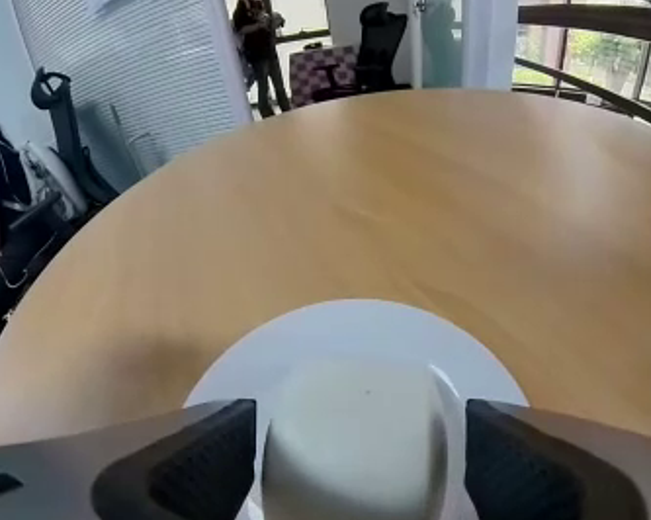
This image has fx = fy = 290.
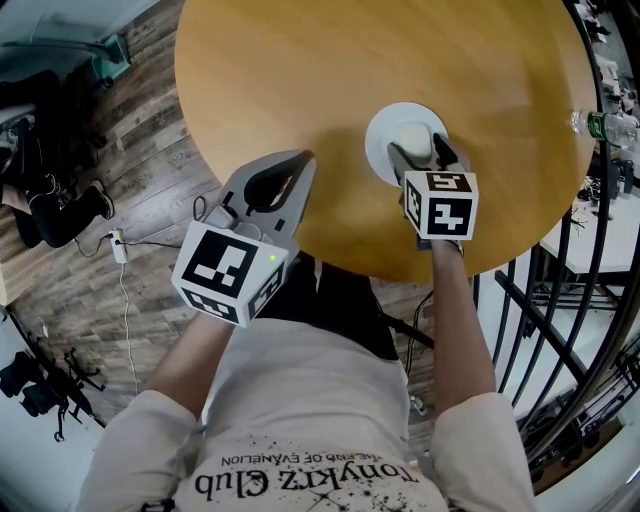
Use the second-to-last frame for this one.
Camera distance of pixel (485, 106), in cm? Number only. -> 44.2
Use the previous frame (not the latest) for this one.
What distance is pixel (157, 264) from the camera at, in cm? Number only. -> 23.6
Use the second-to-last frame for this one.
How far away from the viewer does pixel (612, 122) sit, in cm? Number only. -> 34.8
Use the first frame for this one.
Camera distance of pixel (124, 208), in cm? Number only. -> 35.3
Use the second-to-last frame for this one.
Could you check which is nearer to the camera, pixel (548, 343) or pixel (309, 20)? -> pixel (548, 343)
